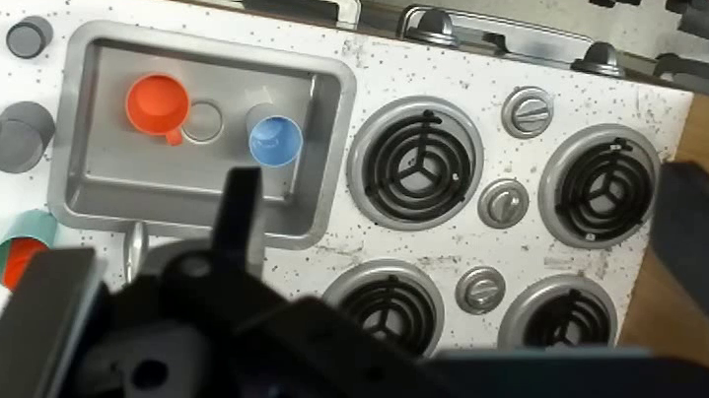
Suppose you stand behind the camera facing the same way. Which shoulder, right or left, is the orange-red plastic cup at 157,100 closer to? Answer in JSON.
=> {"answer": "left"}
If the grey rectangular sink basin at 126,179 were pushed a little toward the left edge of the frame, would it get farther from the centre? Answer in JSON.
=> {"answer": "yes"}
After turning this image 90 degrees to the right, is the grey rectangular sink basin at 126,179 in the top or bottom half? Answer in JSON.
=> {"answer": "top"}
